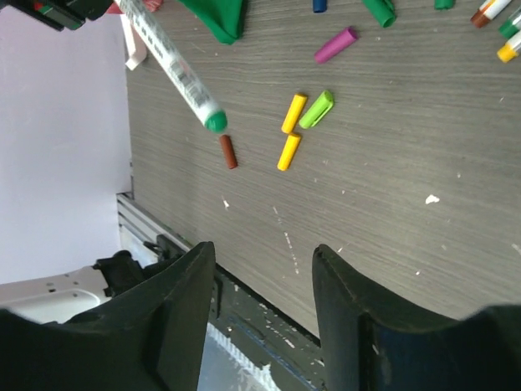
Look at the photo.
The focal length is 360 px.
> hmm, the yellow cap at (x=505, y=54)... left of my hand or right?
Right.
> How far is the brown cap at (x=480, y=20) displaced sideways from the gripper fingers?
Right by 13.4 cm.
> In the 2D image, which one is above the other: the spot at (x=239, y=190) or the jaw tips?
The spot at (x=239, y=190).
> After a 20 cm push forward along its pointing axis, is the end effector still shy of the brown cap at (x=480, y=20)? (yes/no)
No.
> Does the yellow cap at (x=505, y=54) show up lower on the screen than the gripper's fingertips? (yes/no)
No.
